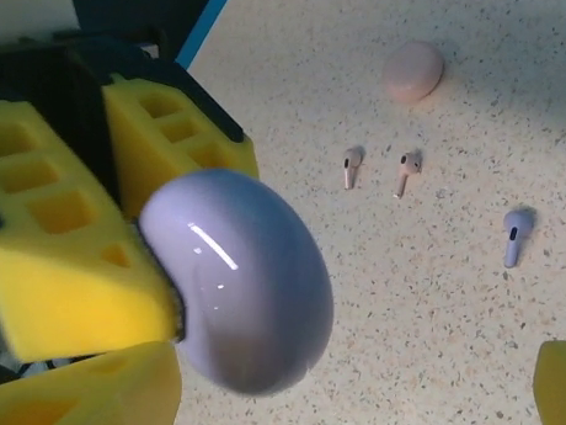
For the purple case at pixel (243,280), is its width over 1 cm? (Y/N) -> Y
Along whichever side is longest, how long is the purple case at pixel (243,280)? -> Roughly 4.6 cm
